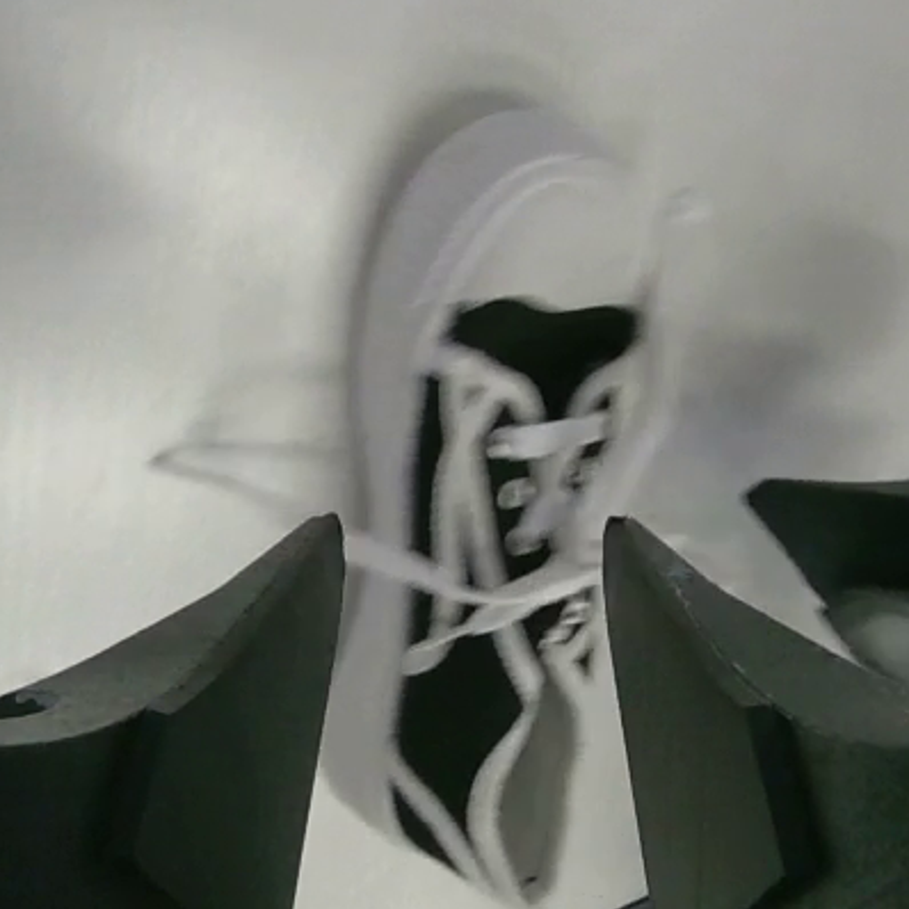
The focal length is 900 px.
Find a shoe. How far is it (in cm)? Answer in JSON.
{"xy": [508, 391], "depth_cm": 24.4}
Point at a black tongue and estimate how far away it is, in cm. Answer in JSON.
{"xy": [558, 350], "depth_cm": 25.8}
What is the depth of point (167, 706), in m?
0.073
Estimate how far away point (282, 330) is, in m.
0.249
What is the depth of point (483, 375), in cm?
24.0
